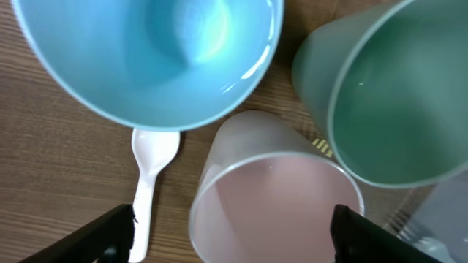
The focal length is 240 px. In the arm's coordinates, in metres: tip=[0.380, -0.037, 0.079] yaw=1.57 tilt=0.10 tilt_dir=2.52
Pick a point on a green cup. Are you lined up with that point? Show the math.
Green cup: at (387, 96)
Spot straight below the gripper: (226, 133)
Offset right in the picture ≈ 0.097 m
Offset up in the picture ≈ 0.035 m
Picture right, in the arm's axes = (cos(yaw), sin(yaw)) = (cos(1.57), sin(1.57)) = (0.001, 1.000)
Picture up, in the arm's axes = (-sin(yaw), cos(yaw)) = (-1.000, 0.001)
Move = offset right · picture right + offset up · picture up = 0.097 · (0.001, 1.000) + 0.035 · (-1.000, 0.001) = (-0.035, 0.097) m
Goal = tip + move = (0.380, -0.037) + (-0.035, 0.097) = (0.345, 0.060) m
Distance to move = √((-0.035)² + 0.097²) = 0.103 m
Lined up (within 0.02 m)? 0.103 ≥ 0.02, so no
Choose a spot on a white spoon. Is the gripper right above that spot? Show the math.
White spoon: at (150, 175)
Spot straight below the gripper: (226, 133)
Offset right in the picture ≈ -0.058 m
Offset up in the picture ≈ -0.030 m
Picture right, in the arm's axes = (cos(yaw), sin(yaw)) = (cos(1.57), sin(1.57)) = (0.001, 1.000)
Picture up, in the arm's axes = (-sin(yaw), cos(yaw)) = (-1.000, 0.001)
Move = offset right · picture right + offset up · picture up = -0.058 · (0.001, 1.000) + (-0.030) · (-1.000, 0.001) = (0.030, -0.058) m
Goal = tip + move = (0.380, -0.037) + (0.030, -0.058) = (0.410, -0.095) m
Distance to move = √(0.030² + (-0.058)²) = 0.065 m
Lined up (within 0.02 m)? 0.065 ≥ 0.02, so no
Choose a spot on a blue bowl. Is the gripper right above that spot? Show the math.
Blue bowl: at (150, 51)
Spot straight below the gripper: (226, 133)
Offset right in the picture ≈ -0.045 m
Offset up in the picture ≈ 0.059 m
Picture right, in the arm's axes = (cos(yaw), sin(yaw)) = (cos(1.57), sin(1.57)) = (0.001, 1.000)
Picture up, in the arm's axes = (-sin(yaw), cos(yaw)) = (-1.000, 0.001)
Move = offset right · picture right + offset up · picture up = -0.045 · (0.001, 1.000) + 0.059 · (-1.000, 0.001) = (-0.059, -0.045) m
Goal = tip + move = (0.380, -0.037) + (-0.059, -0.045) = (0.321, -0.082) m
Distance to move = √((-0.059)² + (-0.045)²) = 0.074 m
Lined up (within 0.02 m)? 0.074 ≥ 0.02, so no
